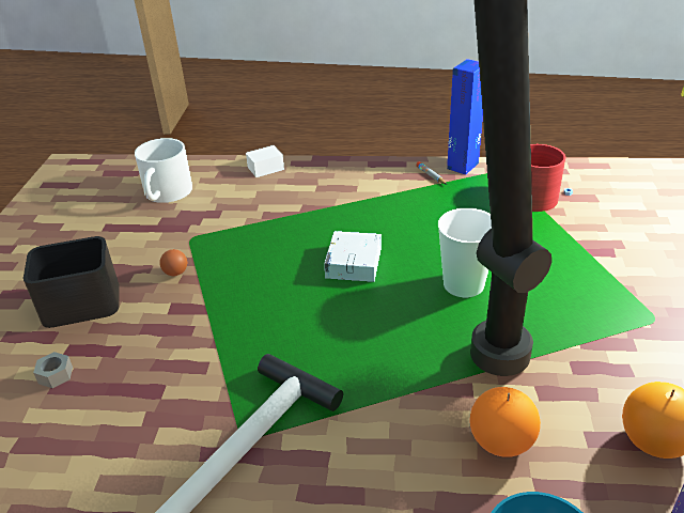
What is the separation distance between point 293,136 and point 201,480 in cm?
218.7

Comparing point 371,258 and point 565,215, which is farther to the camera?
point 565,215

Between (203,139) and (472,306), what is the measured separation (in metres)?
2.059

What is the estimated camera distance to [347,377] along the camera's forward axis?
84.5 centimetres

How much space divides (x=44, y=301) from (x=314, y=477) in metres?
0.446

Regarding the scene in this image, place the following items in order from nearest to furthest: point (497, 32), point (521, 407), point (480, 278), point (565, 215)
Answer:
point (497, 32) < point (521, 407) < point (480, 278) < point (565, 215)

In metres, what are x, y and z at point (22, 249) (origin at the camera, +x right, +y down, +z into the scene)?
(-0.509, -0.011, 1.093)

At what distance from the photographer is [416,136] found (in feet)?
8.956

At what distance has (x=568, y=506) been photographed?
0.659 meters

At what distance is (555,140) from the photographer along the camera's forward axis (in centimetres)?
265.5

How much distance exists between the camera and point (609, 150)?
257.8 centimetres

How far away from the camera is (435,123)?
2812 mm

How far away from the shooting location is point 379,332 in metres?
0.906

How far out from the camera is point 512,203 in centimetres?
68.9

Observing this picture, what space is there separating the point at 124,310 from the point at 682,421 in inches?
27.97

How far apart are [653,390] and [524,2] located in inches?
16.62

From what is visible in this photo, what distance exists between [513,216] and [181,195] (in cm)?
67.3

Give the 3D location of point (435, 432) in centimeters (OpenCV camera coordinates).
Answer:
(10.6, 19.9, 77.5)

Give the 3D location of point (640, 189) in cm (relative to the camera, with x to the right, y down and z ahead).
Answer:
(50.5, -11.3, 115.9)

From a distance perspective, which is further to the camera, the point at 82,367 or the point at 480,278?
the point at 480,278

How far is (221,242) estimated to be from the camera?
108.6 centimetres

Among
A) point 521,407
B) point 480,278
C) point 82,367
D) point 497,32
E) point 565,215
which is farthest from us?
point 565,215

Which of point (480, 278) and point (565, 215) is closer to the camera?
point (480, 278)
